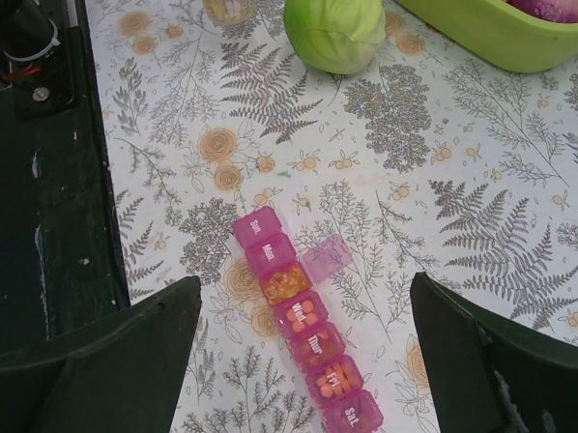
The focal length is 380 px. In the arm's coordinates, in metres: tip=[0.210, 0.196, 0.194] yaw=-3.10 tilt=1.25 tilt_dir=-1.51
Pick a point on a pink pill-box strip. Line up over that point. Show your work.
Pink pill-box strip: pixel (351, 413)
Going straight down, the gripper lands at: (321, 335)
Offset right in the picture ≈ 0.022 m
Offset up in the picture ≈ -0.055 m
Picture right, in the arm's axes = (cos(yaw), sin(yaw)) = (cos(-3.10), sin(-3.10)) = (-0.999, -0.042)
Picture up, in the arm's axes = (-sin(yaw), cos(yaw)) = (0.042, -0.999)
Move = offset right × picture right + offset up × picture up = 0.022 × (-0.999, -0.042) + (-0.055) × (0.042, -0.999) = (-0.024, 0.054) m
New position = tip + move = (0.210, 0.196) + (-0.024, 0.054) = (0.186, 0.250) m
Length of the move = √((-0.024)² + 0.054²) = 0.059 m
Already lined up (within 0.02 m)? 0.059 ≥ 0.02, so no
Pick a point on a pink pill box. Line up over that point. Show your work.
Pink pill box: pixel (303, 311)
Going straight down, the gripper lands at: (321, 335)
Offset right in the picture ≈ -0.013 m
Offset up in the picture ≈ 0.019 m
Picture right, in the arm's axes = (cos(yaw), sin(yaw)) = (cos(-3.10), sin(-3.10)) = (-0.999, -0.042)
Picture up, in the arm's axes = (-sin(yaw), cos(yaw)) = (0.042, -0.999)
Move = offset right × picture right + offset up × picture up = -0.013 × (-0.999, -0.042) + 0.019 × (0.042, -0.999) = (0.014, -0.018) m
New position = tip + move = (0.210, 0.196) + (0.014, -0.018) = (0.224, 0.178) m
Length of the move = √(0.014² + (-0.018)²) = 0.023 m
Already lined up (within 0.02 m)? 0.023 ≥ 0.02, so no
